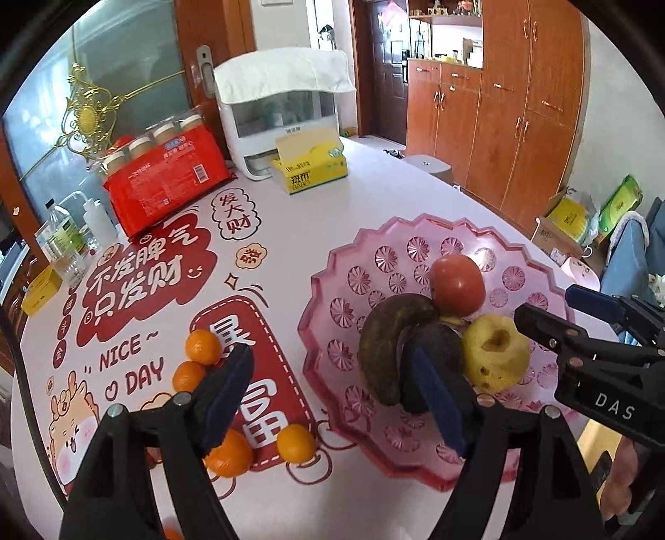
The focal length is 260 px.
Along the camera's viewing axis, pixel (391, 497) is 15.3 cm out.
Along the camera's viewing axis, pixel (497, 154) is 128.1 cm out.
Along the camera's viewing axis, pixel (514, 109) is 98.0 cm out.
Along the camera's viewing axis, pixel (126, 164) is 36.4 cm out.
